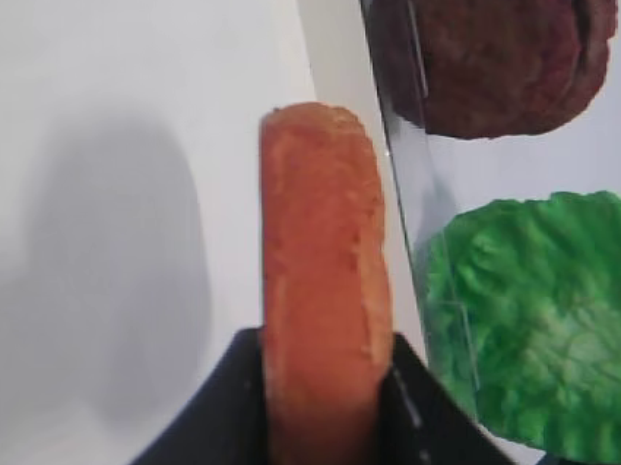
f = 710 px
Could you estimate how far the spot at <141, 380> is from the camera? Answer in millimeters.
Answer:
222 millimeters
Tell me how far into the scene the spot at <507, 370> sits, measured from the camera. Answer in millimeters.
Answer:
317 millimeters
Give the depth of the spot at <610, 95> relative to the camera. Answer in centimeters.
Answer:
49.8 centimeters
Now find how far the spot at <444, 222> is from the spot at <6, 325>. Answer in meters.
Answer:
0.176 meters
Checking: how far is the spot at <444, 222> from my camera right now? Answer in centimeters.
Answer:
30.1 centimeters
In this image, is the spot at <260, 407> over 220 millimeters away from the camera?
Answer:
nope
